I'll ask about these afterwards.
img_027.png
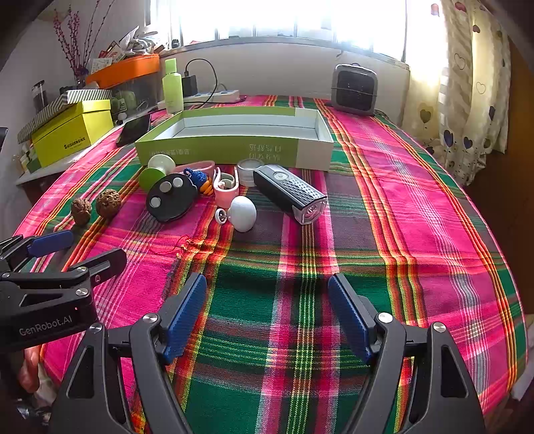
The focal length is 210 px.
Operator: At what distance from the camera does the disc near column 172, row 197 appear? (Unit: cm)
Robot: 16.1 cm
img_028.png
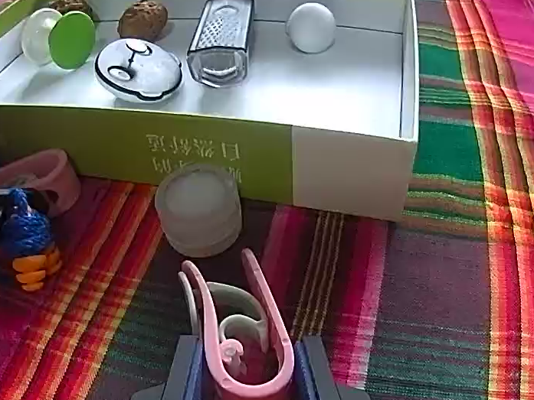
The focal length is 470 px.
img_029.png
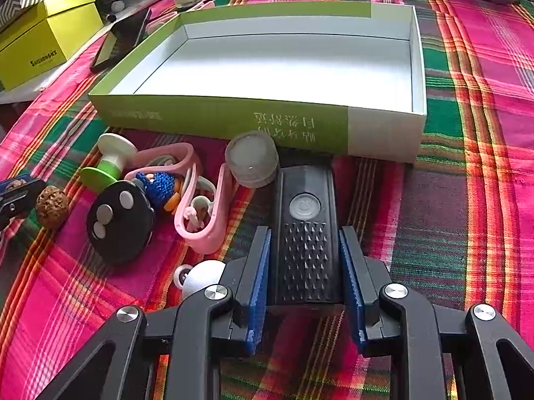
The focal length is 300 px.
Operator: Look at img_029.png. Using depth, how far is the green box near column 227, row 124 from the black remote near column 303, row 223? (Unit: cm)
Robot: 8.5 cm
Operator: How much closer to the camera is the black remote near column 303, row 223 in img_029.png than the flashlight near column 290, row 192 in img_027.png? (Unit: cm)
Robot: 4.0 cm
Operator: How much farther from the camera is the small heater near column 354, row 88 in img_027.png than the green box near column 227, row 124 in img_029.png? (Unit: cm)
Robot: 22.4 cm
